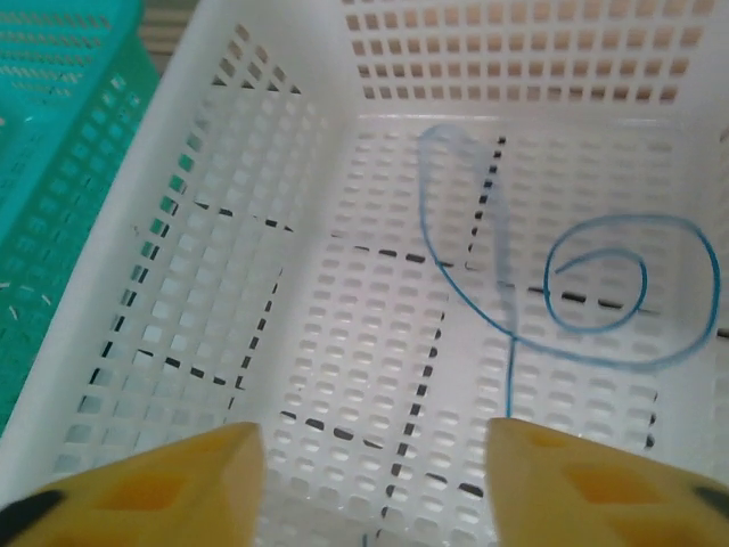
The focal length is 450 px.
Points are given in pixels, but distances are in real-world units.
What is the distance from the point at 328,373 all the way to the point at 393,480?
2.40 inches

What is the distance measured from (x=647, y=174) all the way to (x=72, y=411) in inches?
10.63

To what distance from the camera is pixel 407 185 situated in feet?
0.85

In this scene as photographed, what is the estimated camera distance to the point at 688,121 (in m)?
0.21

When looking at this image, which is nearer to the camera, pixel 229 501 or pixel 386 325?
pixel 229 501

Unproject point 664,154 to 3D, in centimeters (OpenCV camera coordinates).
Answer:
(14.8, -6.1, 21.9)

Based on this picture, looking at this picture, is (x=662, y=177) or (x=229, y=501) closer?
(x=229, y=501)

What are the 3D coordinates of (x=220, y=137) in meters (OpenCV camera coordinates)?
(-0.066, -0.065, 0.207)

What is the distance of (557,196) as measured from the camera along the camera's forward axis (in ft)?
0.75

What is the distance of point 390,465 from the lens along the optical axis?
211 mm

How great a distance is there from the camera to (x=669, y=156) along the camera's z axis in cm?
21.8

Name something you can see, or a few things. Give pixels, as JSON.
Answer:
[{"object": "thin blue cable", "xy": [621, 299]}]

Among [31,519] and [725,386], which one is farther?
[725,386]

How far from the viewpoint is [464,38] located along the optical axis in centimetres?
22.5

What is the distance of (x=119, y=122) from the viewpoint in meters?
0.23

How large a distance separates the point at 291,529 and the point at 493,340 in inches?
5.23

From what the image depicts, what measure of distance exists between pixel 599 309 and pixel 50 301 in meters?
0.27

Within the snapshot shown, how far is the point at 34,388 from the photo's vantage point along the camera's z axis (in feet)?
0.51
